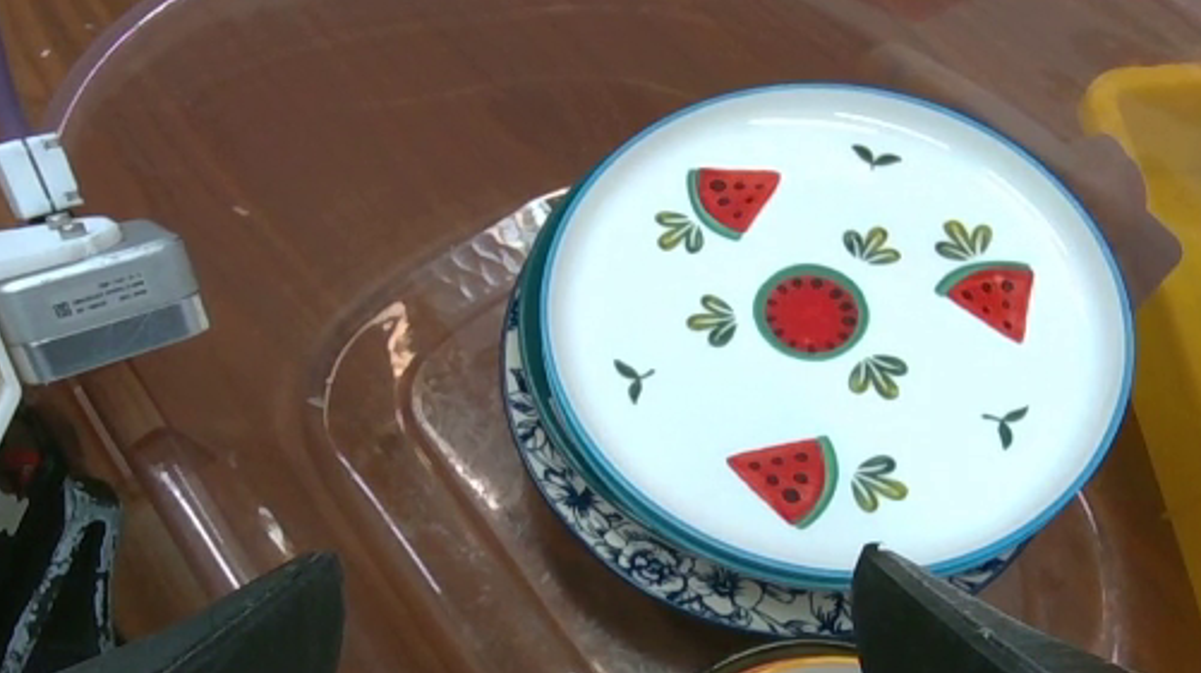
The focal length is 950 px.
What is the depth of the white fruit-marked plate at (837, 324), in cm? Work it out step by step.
Actual size ≈ 20.7 cm
Opposite edges: (543, 374), (1122, 293)
Apparent size = √((1122 - 543)² + (374 - 293)²) = 585 px
Depth = focal length × actual size / apparent size = 950 × 20.7 / 585 = 33.6 cm
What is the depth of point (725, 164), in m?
0.371
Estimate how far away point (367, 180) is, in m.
0.451
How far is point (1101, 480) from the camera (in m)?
0.390
